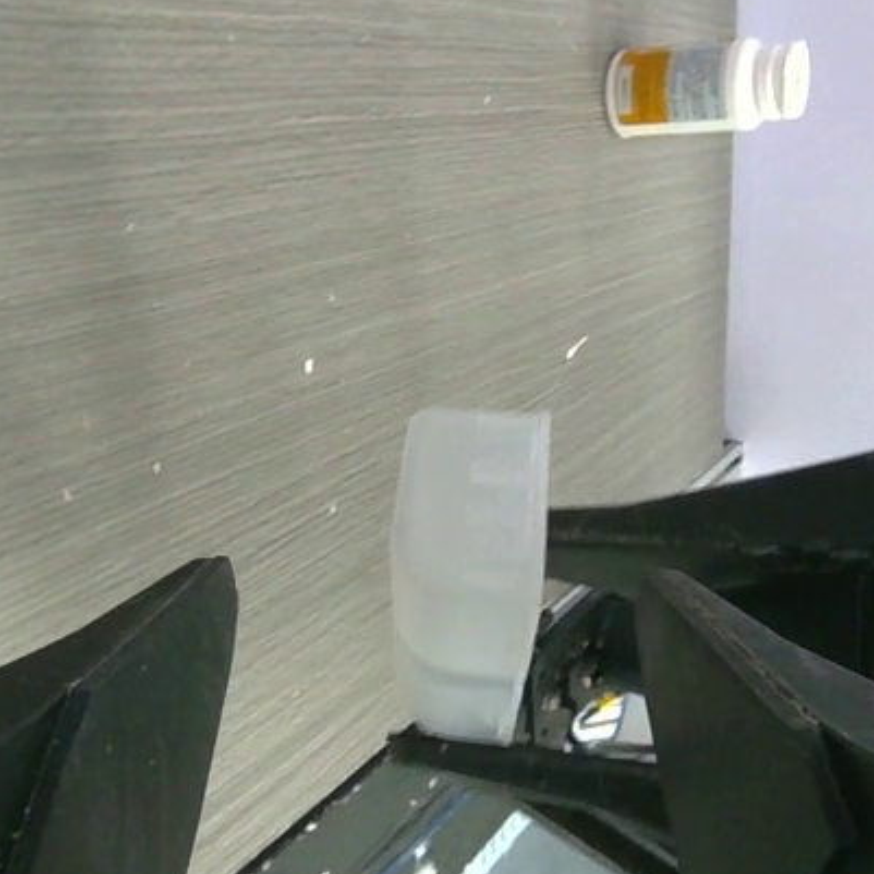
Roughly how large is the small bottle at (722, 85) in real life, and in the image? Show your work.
True span: about 11.2 cm
Edge pixels: (604, 95), (806, 78)
Apparent span = sqrt((806 - 604)^2 + (95 - 78)^2) = 203 px
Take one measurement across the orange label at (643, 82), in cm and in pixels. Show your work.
True span: about 4.0 cm
Edge pixels: (642, 123), (644, 51)
Apparent span = sqrt((644 - 642)^2 + (123 - 51)^2) = 72 px
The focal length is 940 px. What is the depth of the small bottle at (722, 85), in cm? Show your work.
Depth = focal length * true span / apparent span = 940 * 11.2 / 203 = 51.9 cm
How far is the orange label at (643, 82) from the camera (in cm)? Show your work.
Depth = focal length * true span / apparent span = 940 * 4.0 / 72 = 52.2 cm
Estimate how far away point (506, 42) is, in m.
0.46
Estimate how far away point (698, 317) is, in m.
0.74
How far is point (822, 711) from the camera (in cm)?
8.3
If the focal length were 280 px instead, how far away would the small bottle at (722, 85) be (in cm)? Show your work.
Depth = focal length * true span / apparent span = 280 * 11.2 / 203 = 15.4 cm
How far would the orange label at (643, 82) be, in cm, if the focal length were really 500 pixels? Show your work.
Depth = focal length * true span / apparent span = 500 * 4.0 / 72 = 27.8 cm
